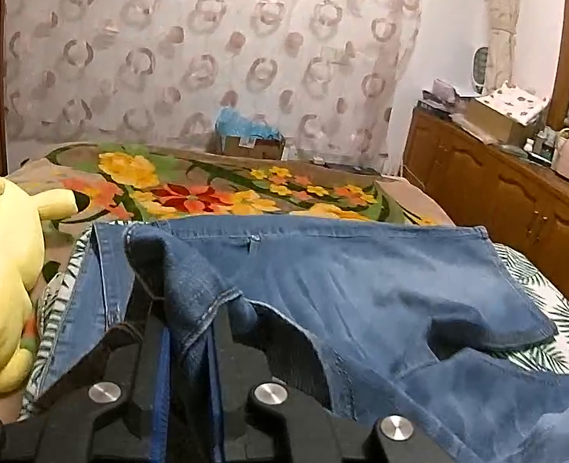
Input: does the camera sit more than 1 metre from point (395,144)
Return a boolean.
Output: true
Input: does the camera sit more than 0.8 metres from point (80,270)
Return a boolean.
Output: false
Input: does the camera sit more than 1 metre from point (191,83)
Return a boolean.
Output: true
Input: does the camera sit more than 1 metre from point (470,128)
Return a boolean.
Output: true
